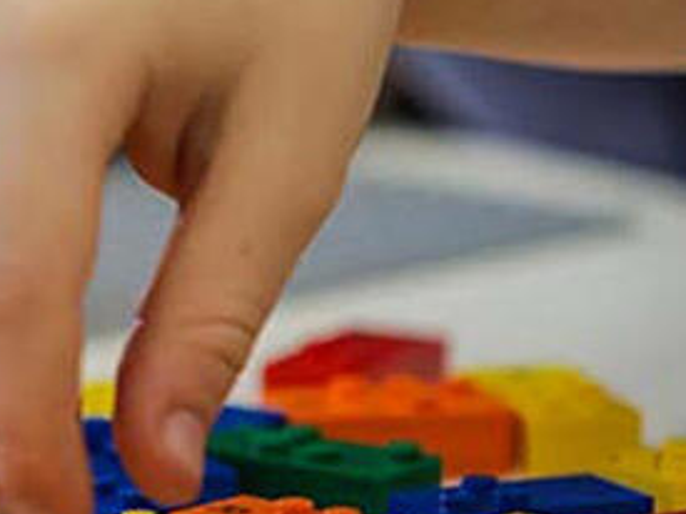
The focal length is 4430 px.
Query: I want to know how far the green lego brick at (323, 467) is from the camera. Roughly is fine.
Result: About 23 inches
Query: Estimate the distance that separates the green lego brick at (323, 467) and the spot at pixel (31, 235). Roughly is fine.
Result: About 4 inches
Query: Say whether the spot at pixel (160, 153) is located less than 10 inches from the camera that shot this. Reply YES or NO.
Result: NO
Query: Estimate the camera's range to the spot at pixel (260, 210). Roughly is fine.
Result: About 21 inches
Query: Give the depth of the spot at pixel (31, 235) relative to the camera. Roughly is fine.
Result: About 20 inches
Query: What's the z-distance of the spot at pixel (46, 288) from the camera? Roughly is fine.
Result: About 20 inches
